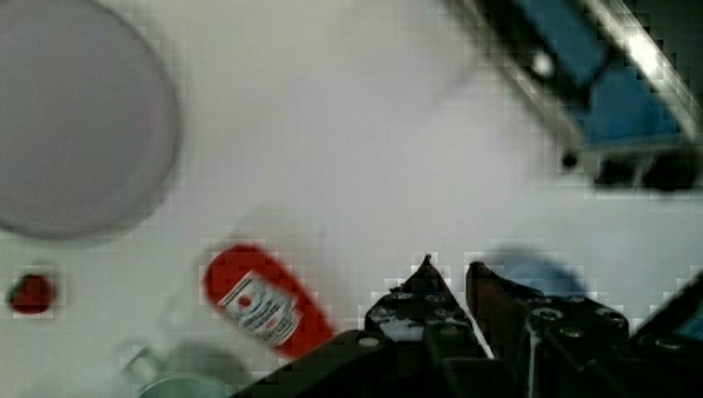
**Can you tell me whether the spot at pixel x=632, y=297 or the spot at pixel x=37, y=247 is closer to the camera?**
The closer one is the spot at pixel x=37, y=247.

